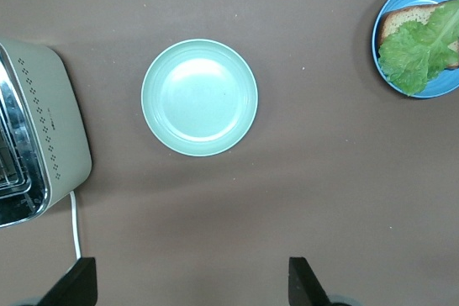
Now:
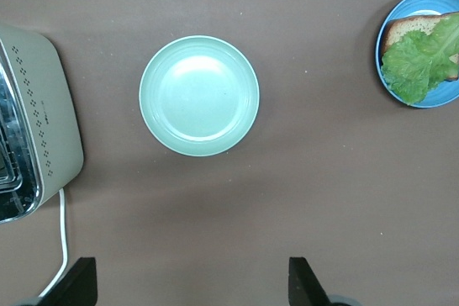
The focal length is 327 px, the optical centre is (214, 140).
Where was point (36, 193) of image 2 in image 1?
[45, 195]
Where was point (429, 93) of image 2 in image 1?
[429, 83]
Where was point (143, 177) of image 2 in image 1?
[149, 179]
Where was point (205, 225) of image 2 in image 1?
[212, 224]
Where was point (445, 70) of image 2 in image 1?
[444, 58]
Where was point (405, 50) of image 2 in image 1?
[401, 40]
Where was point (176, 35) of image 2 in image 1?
[175, 40]
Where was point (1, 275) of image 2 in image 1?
[20, 278]
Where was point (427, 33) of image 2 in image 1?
[423, 22]
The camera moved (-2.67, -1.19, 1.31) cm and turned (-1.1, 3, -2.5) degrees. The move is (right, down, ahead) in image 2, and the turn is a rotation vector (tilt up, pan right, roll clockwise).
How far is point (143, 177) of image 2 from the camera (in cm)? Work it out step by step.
Match in image 1: (149, 179)
Lens distortion: small
Without the rotation = (149, 179) rotated by (1.1, -3, 2.5) degrees = (130, 170)
Shift in x = 130 - 143 = -13 px
Pixels from centre = 130 - 214 = -84 px
Depth = (focal length × move right - pixels from centre × move ahead) / shift = (327 × (-2.67) - (-84) × 1.31) / (-13) = (-873.09 - (-110.04)) / (-13) = -763.05 / (-13) = 58.7 cm
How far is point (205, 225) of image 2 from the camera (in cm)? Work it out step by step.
Match in image 1: (212, 224)
Lens distortion: small
Without the rotation = (212, 224) rotated by (1.1, -3, 2.5) degrees = (191, 217)
Shift in x = 191 - 205 = -14 px
Pixels from centre = 191 - 214 = -23 px
Depth = (focal length × move right - pixels from centre × move ahead) / shift = (327 × (-2.67) - (-23) × 1.31) / (-14) = (-873.09 - (-30.13)) / (-14) = -842.96 / (-14) = 60.2 cm
